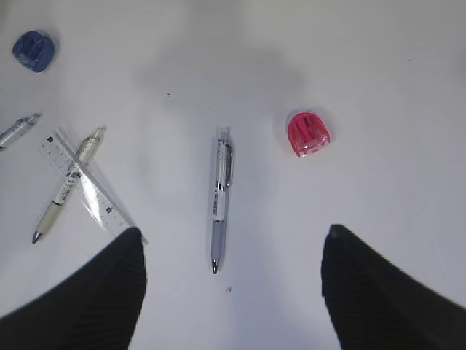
Operator: A gripper heading camera-left to come level with the blue sharpener halts here. Which error is this, overshot or stopped short?
Robot: stopped short
Operator: Measuring the blue sharpener's sideways offset from the gripper along the camera's left-to-right axis, is it positive or negative?
Robot: negative
